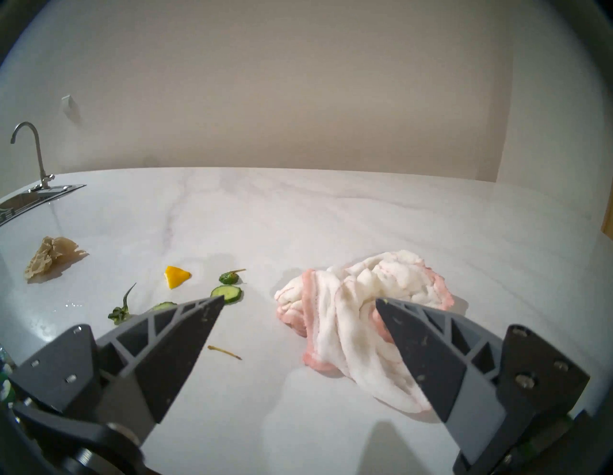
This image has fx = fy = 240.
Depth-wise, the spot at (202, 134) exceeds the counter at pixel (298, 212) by 54.9 cm.
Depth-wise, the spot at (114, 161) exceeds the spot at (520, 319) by 89.9 cm.
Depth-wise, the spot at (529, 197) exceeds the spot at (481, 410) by 55.3 cm.
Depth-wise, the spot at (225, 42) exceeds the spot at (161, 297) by 59.7 cm.
